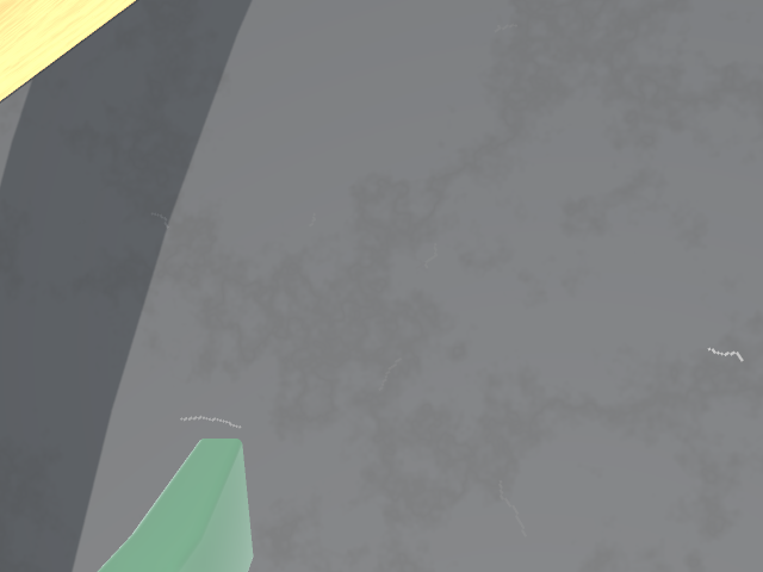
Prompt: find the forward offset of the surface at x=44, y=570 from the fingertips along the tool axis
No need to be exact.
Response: Looking down the gripper's axis, the fingertips are behind the surface at x=44, y=570 by 15 cm.

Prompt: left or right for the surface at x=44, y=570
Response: Relative to the gripper, the surface at x=44, y=570 is on the left.

